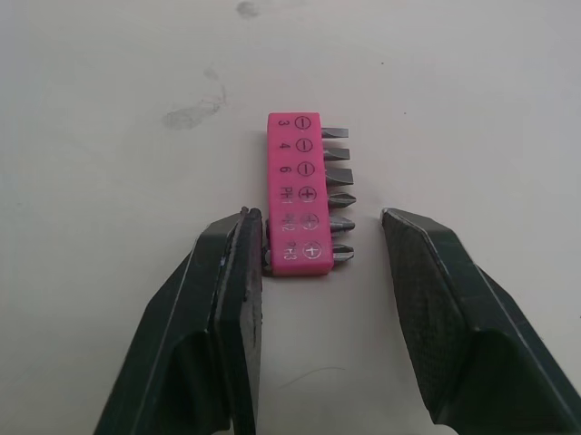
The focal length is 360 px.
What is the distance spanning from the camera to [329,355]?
8.7 centimetres

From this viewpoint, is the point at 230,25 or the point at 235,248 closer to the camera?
the point at 235,248

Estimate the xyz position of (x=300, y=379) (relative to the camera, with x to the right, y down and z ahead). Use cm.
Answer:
(0.2, 3.8, 8.5)

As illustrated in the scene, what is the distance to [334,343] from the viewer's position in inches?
3.50

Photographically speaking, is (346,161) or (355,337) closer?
(355,337)

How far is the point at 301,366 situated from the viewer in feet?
0.283

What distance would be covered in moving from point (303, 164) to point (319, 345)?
0.048 m

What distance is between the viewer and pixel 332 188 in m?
0.105

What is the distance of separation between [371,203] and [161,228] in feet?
0.201

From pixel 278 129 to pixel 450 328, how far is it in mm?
70

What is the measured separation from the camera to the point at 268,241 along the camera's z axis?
96 millimetres

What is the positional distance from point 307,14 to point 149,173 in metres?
0.090

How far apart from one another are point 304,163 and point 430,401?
6.4cm

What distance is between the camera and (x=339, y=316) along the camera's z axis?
92mm

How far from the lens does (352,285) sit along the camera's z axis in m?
0.096

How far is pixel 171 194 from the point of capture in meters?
0.106

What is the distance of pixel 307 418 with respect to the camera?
8.1 centimetres

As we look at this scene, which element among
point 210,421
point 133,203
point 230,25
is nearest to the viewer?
point 210,421

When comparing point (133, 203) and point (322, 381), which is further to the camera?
point (133, 203)

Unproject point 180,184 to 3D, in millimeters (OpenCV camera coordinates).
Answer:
(-33, -11, 108)

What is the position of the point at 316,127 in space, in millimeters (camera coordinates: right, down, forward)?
(7, -27, 105)

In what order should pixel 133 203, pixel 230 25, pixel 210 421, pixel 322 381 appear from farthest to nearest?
pixel 230 25 → pixel 133 203 → pixel 322 381 → pixel 210 421
